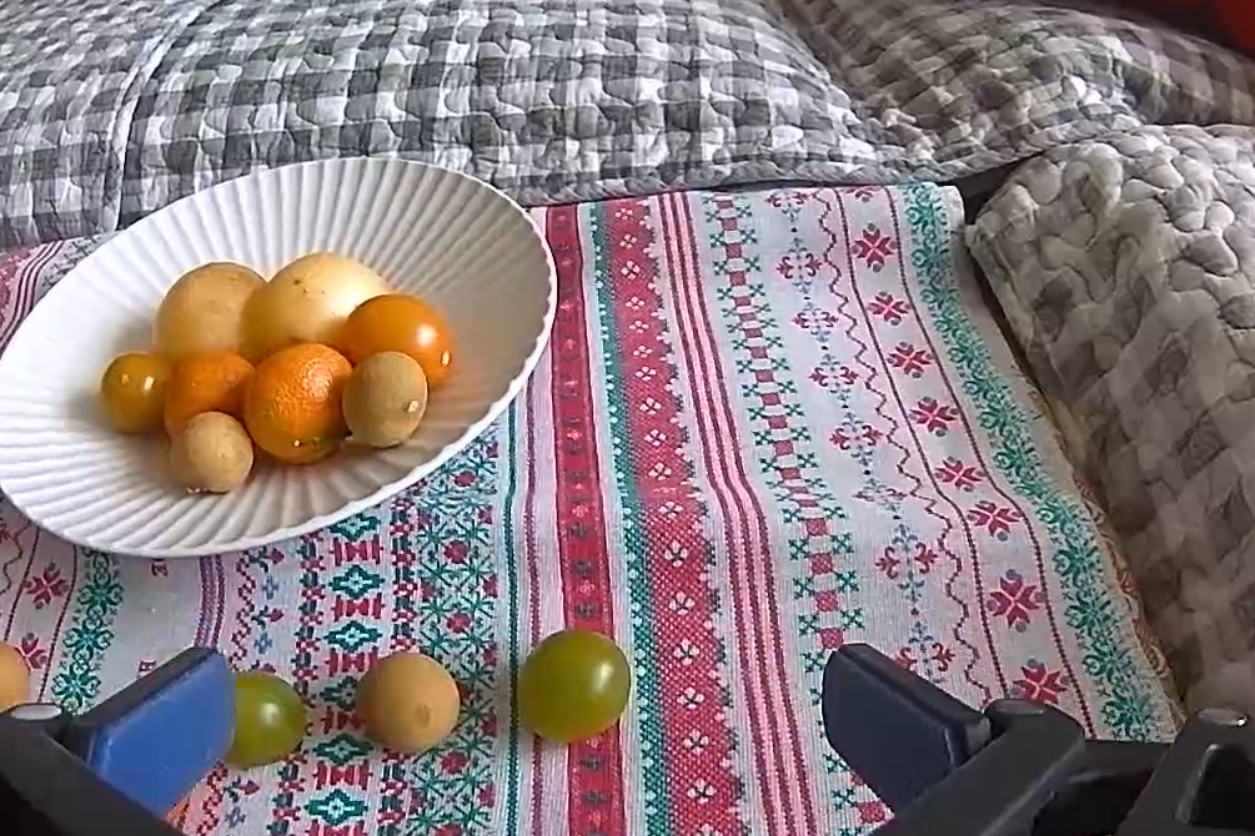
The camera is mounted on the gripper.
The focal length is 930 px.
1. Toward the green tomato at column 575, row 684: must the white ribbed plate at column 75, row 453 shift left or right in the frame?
right
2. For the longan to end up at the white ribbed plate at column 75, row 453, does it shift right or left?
left
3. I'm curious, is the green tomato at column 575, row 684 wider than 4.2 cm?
No.
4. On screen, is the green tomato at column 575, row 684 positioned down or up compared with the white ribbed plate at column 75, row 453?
down
